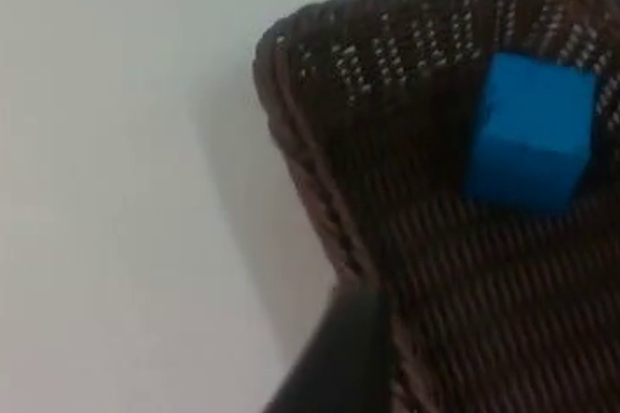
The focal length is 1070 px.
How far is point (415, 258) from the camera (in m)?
0.498
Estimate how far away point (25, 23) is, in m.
0.589
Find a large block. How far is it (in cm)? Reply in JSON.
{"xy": [531, 130], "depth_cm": 48.0}
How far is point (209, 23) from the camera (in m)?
0.598
